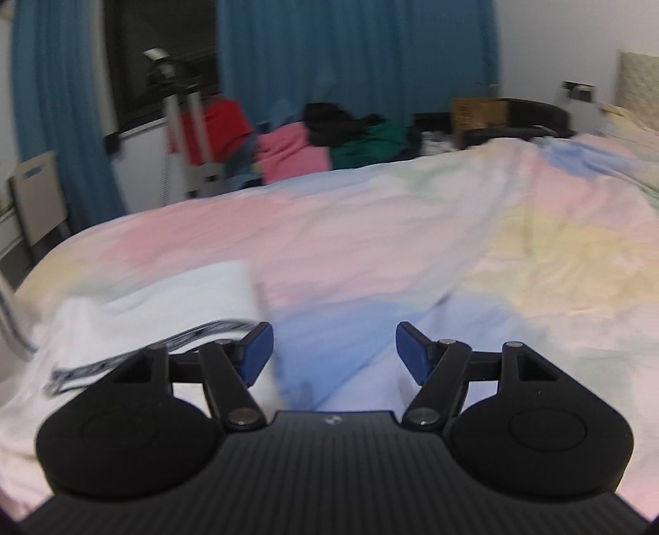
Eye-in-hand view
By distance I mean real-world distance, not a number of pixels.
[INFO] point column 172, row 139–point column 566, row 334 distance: 54.0 in
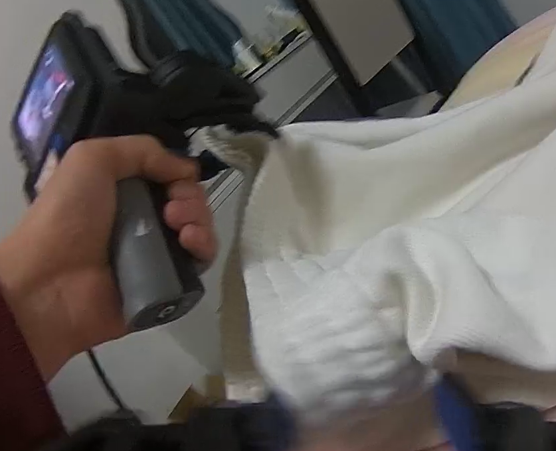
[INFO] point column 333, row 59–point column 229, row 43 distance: 29.2 in
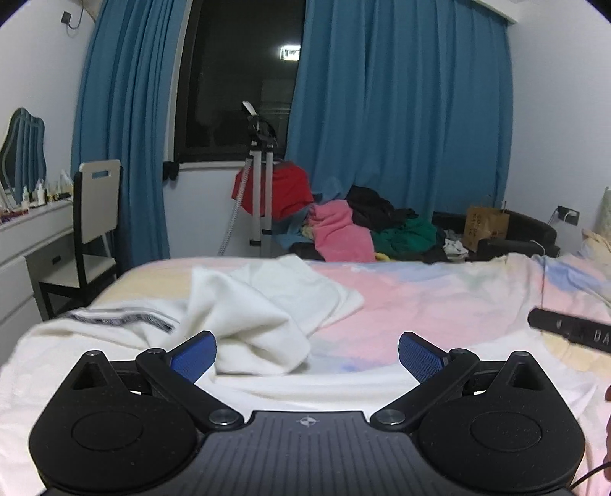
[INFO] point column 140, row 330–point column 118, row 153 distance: 70.8 in
